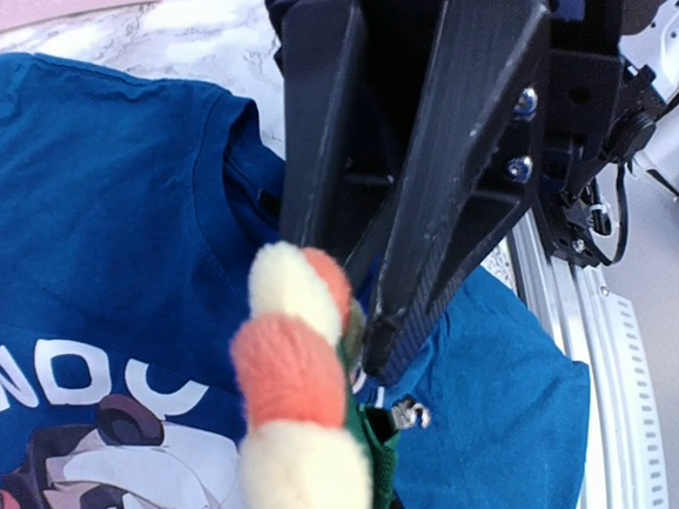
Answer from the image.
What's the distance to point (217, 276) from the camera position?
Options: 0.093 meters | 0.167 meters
0.167 meters

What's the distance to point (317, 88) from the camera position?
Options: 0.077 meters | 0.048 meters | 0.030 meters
0.077 meters

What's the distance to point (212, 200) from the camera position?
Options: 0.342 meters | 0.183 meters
0.183 meters

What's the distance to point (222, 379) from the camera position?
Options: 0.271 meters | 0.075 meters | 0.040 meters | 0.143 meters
0.143 meters

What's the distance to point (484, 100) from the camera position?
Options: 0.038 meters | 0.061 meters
0.061 meters

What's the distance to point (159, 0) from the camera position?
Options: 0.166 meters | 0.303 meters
0.303 meters

